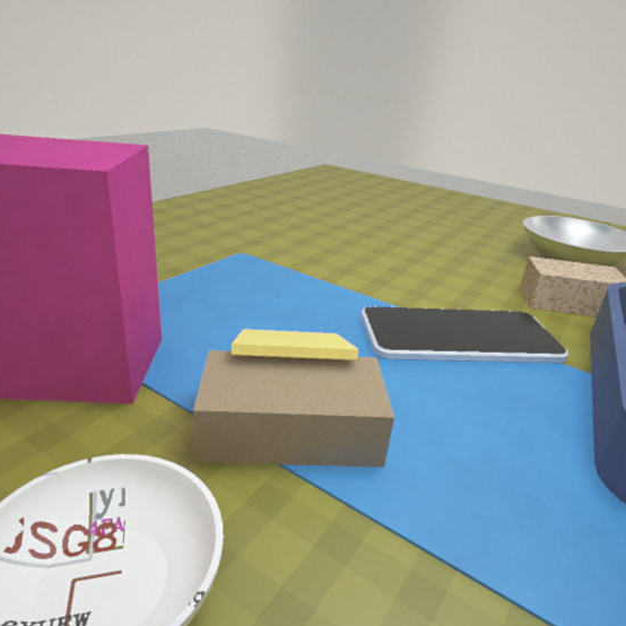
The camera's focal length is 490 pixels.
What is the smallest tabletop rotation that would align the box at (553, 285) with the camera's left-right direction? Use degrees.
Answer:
9 degrees
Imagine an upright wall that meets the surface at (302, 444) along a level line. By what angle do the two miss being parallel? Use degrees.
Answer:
0 degrees
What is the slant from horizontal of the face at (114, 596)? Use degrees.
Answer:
0 degrees
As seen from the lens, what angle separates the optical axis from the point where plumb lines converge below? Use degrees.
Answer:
63 degrees
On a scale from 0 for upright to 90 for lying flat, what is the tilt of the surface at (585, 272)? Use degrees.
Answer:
90 degrees
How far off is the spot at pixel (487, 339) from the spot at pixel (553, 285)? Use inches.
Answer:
4.8 inches
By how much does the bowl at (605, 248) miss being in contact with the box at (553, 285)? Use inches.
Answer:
1.6 inches
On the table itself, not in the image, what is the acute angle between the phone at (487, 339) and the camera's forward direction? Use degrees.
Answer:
83 degrees
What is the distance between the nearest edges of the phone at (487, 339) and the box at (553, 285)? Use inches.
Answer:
1.4 inches
